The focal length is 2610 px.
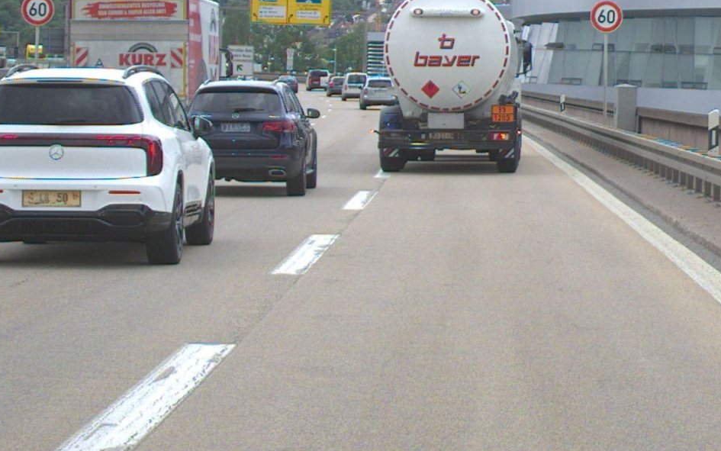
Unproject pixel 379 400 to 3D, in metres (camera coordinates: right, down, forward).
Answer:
(0.10, 0.85, 12.92)

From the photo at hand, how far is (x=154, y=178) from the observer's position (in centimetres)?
2079

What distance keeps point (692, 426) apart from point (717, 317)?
5.98 m

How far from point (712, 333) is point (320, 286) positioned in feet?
15.2

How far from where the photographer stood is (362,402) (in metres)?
12.9

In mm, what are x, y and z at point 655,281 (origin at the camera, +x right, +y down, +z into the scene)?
(2410, 453, 21272)

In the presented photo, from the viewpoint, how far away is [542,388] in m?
13.4

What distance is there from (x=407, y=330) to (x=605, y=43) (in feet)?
146

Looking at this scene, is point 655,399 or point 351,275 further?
point 351,275

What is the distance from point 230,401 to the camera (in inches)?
504

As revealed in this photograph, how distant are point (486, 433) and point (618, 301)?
749 cm

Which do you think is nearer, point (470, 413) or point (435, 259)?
point (470, 413)

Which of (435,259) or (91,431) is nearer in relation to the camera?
(91,431)

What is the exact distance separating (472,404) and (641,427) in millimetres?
1145

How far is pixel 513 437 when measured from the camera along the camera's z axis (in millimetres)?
11560

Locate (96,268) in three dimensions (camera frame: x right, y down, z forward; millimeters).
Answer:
(-2222, 356, 22210)

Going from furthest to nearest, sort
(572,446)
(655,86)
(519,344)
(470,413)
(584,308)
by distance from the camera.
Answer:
(655,86)
(584,308)
(519,344)
(470,413)
(572,446)

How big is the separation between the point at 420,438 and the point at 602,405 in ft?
5.10

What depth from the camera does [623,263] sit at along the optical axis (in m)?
23.4

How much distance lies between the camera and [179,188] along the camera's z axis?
21147mm

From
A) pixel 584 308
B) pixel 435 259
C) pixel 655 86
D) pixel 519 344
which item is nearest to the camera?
pixel 519 344

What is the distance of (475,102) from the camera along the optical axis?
46056mm

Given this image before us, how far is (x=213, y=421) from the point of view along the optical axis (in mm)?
12061
